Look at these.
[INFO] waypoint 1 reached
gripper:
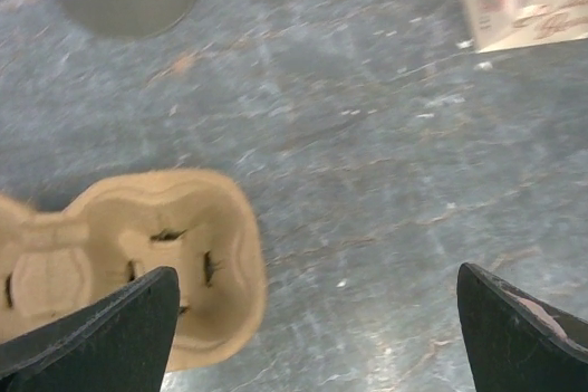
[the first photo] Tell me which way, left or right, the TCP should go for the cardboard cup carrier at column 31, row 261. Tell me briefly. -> Left for the cardboard cup carrier at column 31, row 261.
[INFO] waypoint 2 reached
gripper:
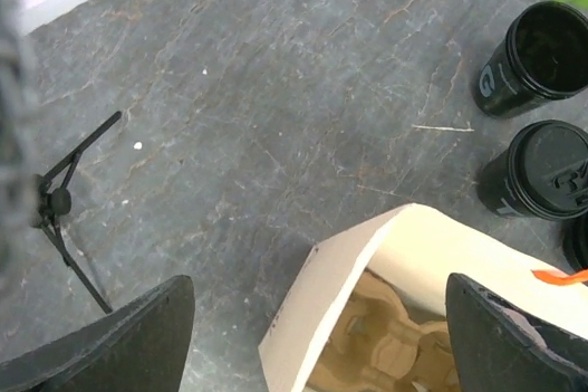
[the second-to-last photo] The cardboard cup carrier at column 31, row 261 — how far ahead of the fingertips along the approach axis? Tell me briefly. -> The cardboard cup carrier at column 31, row 261 is 55 mm ahead.
